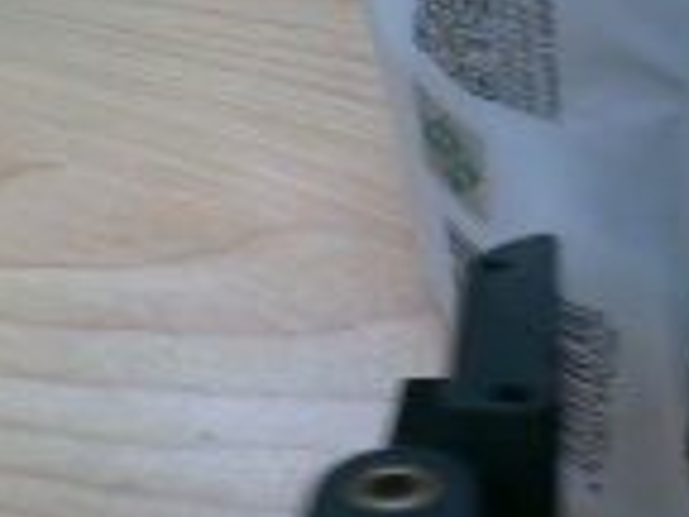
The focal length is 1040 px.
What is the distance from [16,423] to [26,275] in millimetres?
31

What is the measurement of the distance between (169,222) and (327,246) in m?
0.030

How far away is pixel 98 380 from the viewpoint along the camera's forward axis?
17.4 centimetres

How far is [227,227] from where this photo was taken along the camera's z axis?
19.2cm

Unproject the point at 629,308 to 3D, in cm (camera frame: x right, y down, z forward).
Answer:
(2.6, 0.5, 9.2)

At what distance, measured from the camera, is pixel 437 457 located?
73mm

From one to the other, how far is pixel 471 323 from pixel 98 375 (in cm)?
10.1

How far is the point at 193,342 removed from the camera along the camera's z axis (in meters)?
0.176

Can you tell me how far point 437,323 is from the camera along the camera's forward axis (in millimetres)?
170

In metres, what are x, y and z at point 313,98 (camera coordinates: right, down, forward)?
(-0.005, -0.032, 0.212)

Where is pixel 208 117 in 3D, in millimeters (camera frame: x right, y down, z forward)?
(-25, -27, 213)

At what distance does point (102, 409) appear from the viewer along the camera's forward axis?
0.170 meters

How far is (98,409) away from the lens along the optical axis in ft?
0.558

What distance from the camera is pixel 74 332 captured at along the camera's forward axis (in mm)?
182

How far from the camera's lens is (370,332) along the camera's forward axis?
17.1cm
